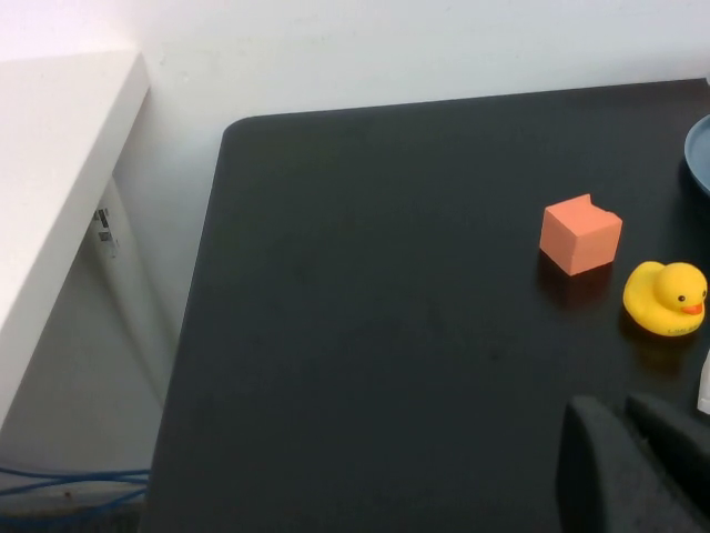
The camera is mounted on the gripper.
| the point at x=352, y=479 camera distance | 14.4 in |
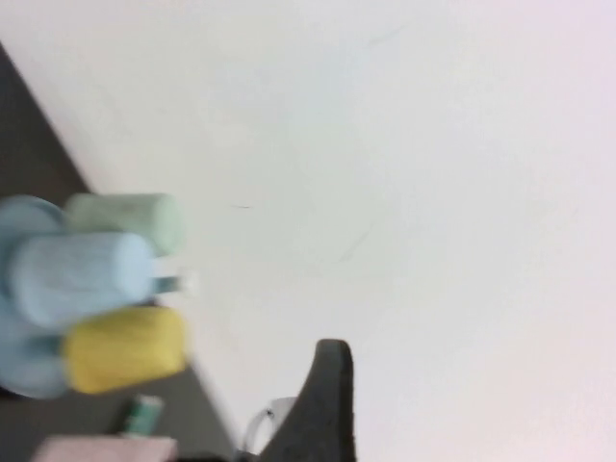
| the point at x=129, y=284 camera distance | 18.0 in |
